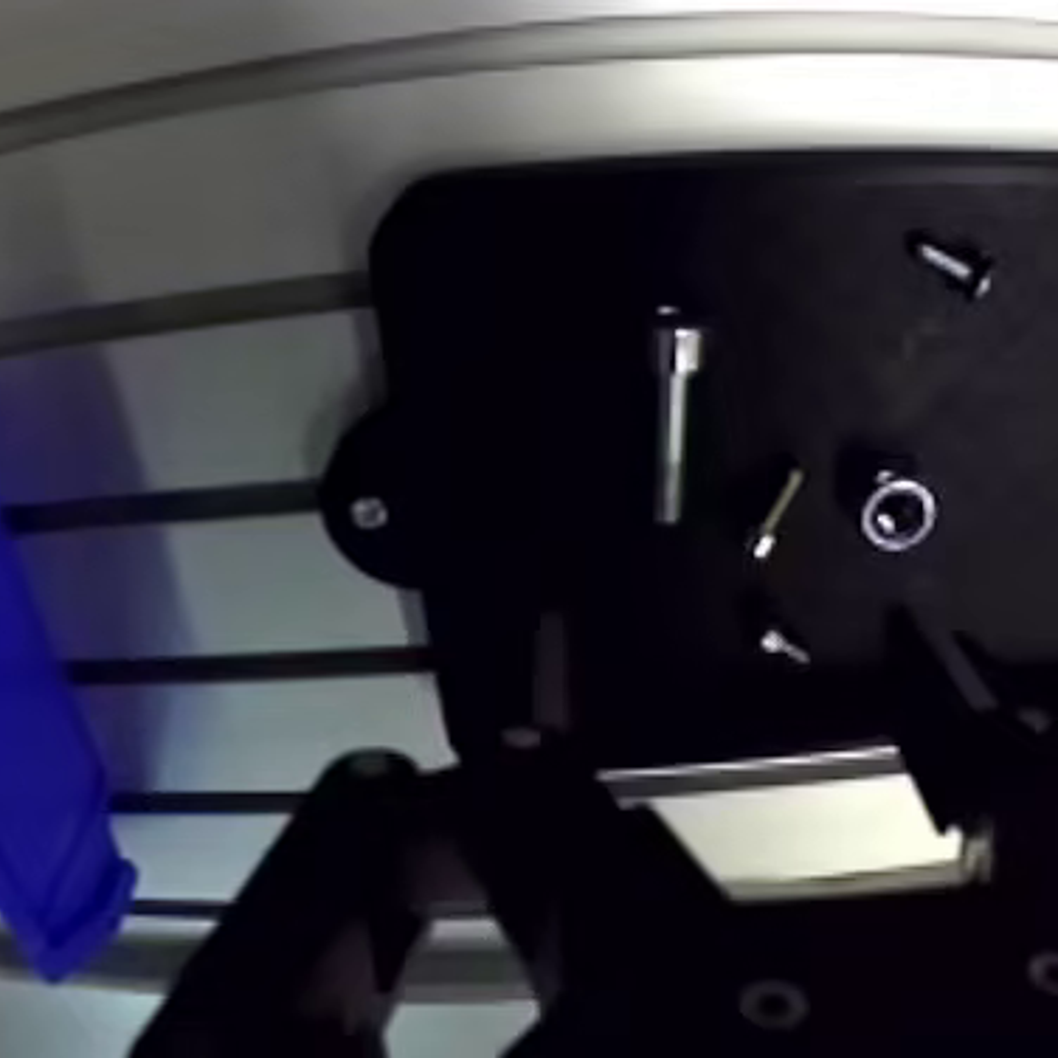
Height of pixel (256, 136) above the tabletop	0 cm
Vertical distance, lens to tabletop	23 cm
